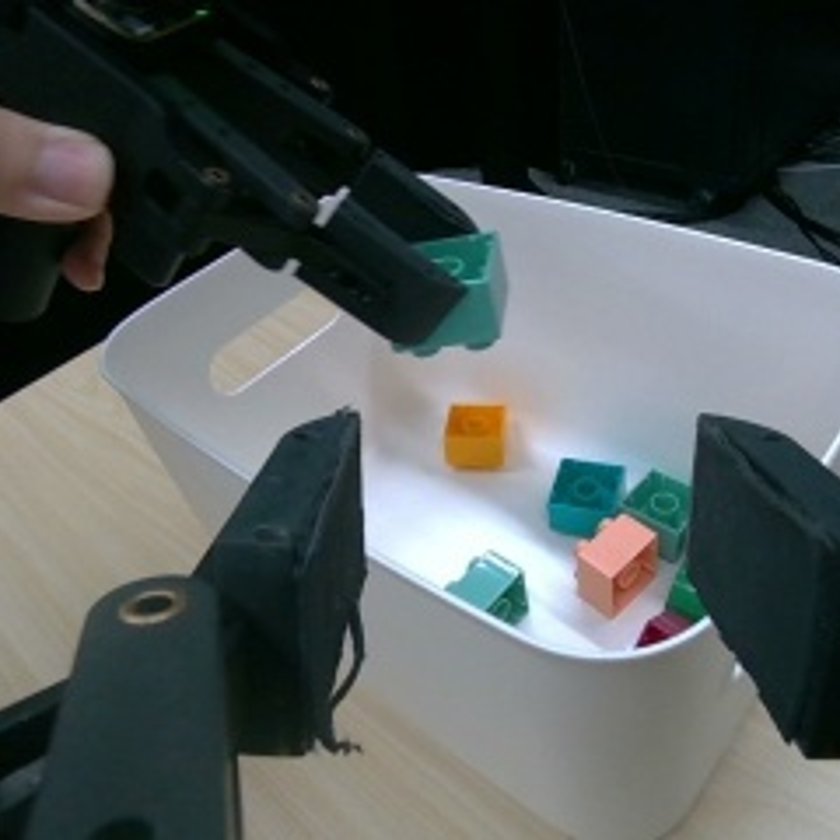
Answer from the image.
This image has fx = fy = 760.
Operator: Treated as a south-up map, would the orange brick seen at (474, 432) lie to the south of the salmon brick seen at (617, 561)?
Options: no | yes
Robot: yes
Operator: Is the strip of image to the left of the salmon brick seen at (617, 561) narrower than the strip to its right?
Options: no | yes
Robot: no
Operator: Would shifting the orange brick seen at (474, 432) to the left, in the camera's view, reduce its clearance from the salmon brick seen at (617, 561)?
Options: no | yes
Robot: no
